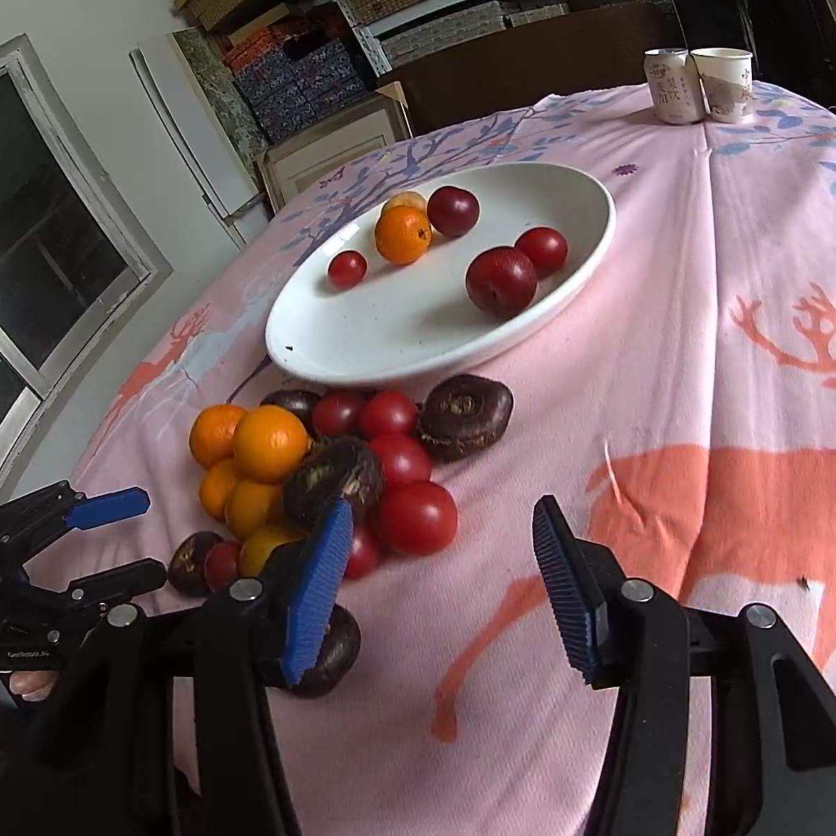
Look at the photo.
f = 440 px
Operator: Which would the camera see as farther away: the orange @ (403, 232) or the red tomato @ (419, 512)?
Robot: The orange.
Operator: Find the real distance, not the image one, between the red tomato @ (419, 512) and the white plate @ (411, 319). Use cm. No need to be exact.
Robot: Approx. 16 centimeters.
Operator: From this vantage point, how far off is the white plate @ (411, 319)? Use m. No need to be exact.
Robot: Approx. 0.29 meters.
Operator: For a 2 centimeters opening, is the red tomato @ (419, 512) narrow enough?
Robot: No.
